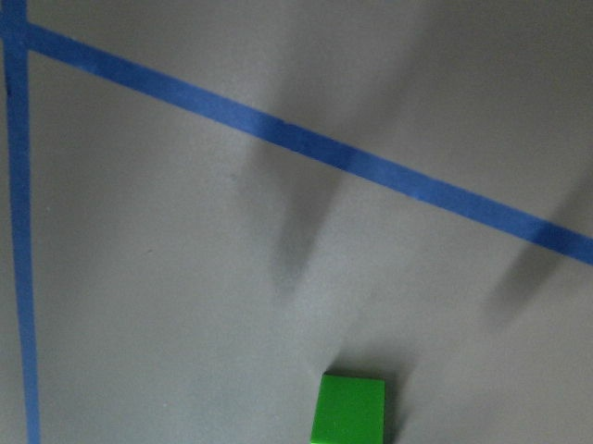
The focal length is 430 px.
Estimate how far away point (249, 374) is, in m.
0.236
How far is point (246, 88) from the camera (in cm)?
16.0
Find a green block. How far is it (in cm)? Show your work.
Pixel: (350, 410)
Edges: (317, 408), (384, 411)
Apparent span = √((384 − 317)² + (411 − 408)²) = 67 px
Actual span ≈ 3.2 cm
Distance = focal length × actual span / apparent span = 430 × 3.2 / 67 = 20.5 cm
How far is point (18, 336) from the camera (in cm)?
25.4
